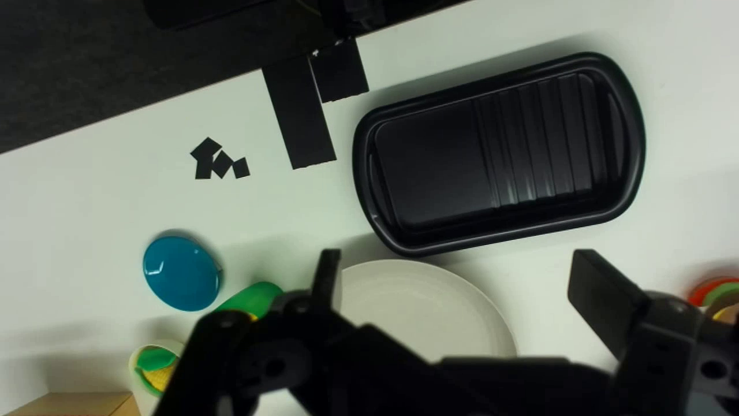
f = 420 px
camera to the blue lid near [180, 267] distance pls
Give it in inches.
Around 19.7in.
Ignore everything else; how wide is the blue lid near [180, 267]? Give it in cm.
Looks like 9.8cm.
